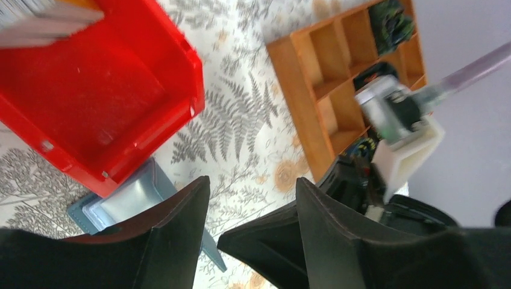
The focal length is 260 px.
Q: gripper has to go left to reach the red plastic bin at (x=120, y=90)?
A: yes
Q: Depth reading at the credit cards (metres)? No need to be exact.
A: 0.16 metres
Q: Along the approach vector, what's the offset from the TCP to the red plastic bin (metres)? No need to be exact.
A: 0.11 metres
Q: For the next grasp on the credit cards, shift left or shift right?
A: left
